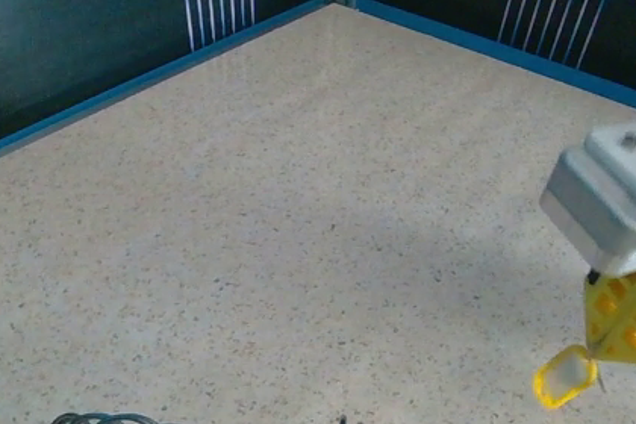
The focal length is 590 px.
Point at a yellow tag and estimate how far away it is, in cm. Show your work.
Position in the image: (568, 373)
Edge pixels: (552, 359), (577, 394)
Apparent size = sqrt((577 - 552)^2 + (394 - 359)^2) = 43 px
True size ≈ 2.1 cm
Depth = focal length * true size / apparent size = 590 * 2.1 / 43 = 28.8 cm
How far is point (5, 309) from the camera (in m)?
0.402
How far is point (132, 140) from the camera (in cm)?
55.3
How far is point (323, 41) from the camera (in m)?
0.732
